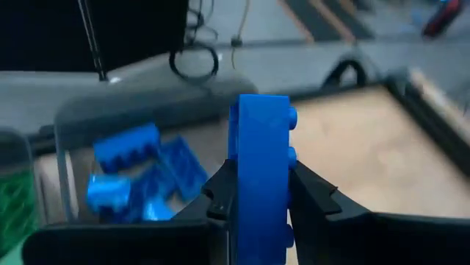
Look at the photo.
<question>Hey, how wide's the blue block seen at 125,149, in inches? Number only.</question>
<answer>1.4</answer>
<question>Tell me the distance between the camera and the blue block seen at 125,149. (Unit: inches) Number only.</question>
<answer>9.4</answer>
